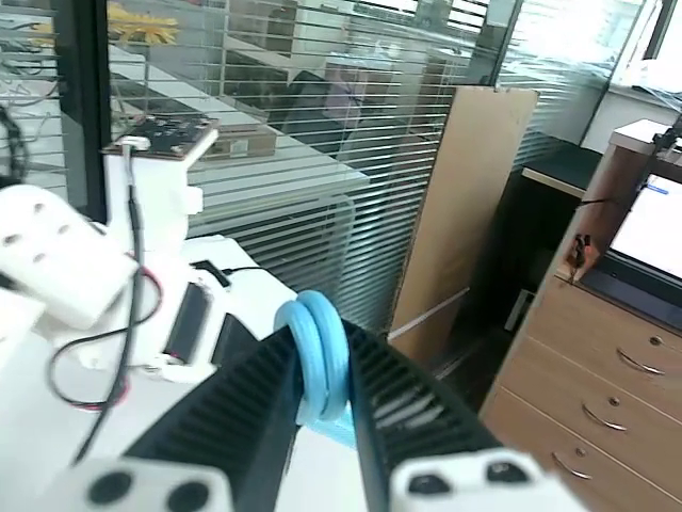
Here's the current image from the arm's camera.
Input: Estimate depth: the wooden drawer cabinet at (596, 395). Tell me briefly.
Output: About 1136 mm.
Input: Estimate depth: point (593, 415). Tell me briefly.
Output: About 1146 mm.
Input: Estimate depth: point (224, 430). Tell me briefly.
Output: About 93 mm.
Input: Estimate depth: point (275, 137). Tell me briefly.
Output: About 867 mm.
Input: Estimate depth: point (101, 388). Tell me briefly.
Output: About 497 mm.
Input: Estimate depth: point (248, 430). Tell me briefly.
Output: About 93 mm.
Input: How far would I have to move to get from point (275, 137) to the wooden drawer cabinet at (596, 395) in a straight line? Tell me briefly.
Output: Around 940 mm.
